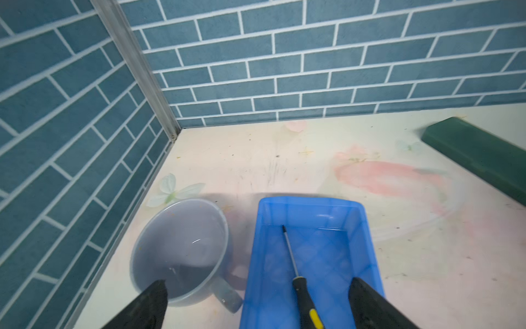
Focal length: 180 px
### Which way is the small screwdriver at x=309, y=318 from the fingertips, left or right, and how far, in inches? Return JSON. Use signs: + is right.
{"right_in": 2.1}

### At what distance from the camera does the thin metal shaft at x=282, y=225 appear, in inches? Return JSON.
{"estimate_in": 11.3}

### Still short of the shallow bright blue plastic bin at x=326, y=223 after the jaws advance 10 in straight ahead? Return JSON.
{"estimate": false}

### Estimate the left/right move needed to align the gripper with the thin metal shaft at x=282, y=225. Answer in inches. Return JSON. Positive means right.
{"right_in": 1.4}

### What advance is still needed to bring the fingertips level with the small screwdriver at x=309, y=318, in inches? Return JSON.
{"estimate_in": 1.8}

